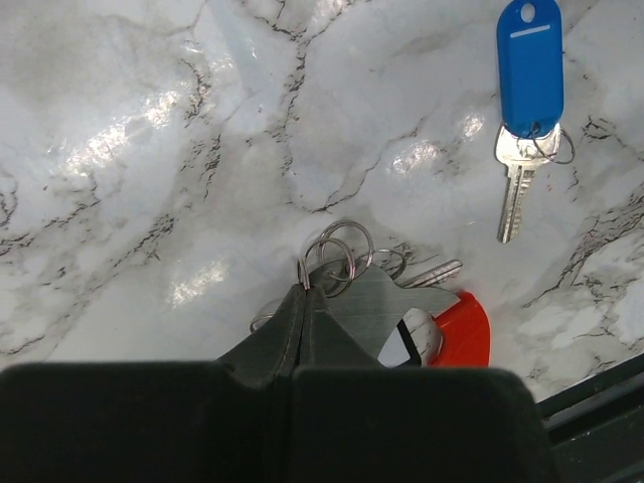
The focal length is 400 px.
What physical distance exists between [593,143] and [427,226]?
74mm

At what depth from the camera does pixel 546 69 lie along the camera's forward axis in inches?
5.49

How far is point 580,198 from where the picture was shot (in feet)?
0.537

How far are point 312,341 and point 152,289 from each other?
0.309ft

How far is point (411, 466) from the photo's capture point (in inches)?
1.12

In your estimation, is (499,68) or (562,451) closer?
(499,68)

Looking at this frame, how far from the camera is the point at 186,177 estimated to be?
14.4 centimetres

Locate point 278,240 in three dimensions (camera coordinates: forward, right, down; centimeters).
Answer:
(15.6, -1.8, -0.2)

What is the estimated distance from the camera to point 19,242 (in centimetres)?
14.6

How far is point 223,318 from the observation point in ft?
0.545

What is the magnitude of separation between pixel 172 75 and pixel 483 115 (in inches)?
4.42

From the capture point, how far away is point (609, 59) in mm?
145

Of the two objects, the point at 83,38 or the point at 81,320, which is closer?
the point at 83,38

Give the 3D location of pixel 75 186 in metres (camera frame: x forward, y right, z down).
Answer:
(0.141, -0.090, -0.022)

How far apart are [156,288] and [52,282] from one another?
0.128 feet

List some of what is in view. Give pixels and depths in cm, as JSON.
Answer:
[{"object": "red clip", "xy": [465, 327], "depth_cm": 17.4}, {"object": "blue plastic tag", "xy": [528, 60], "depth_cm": 13.8}]

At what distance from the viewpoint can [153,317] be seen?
0.533 feet

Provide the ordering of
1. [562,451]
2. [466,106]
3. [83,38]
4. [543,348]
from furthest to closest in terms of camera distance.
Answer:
1. [562,451]
2. [543,348]
3. [466,106]
4. [83,38]
